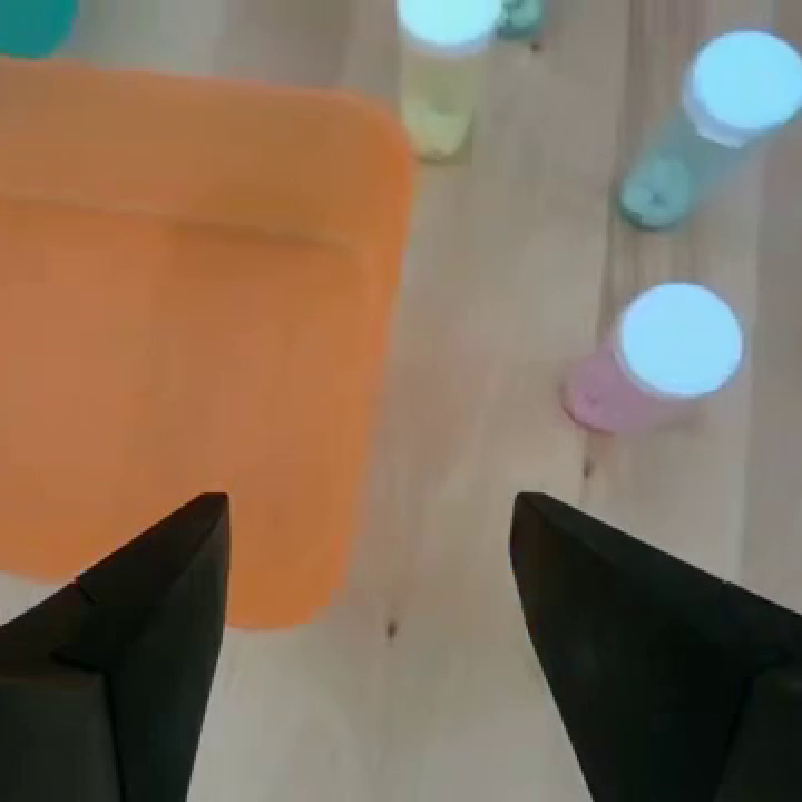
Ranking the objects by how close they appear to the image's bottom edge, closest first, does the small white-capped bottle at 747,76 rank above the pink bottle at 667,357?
No.
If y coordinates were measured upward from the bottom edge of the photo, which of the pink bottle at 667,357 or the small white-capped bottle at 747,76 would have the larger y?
The small white-capped bottle.
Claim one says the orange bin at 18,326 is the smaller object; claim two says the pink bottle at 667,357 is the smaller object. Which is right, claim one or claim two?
Claim two.
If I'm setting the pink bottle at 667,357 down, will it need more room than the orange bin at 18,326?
No.
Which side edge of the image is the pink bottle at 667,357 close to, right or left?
Right.
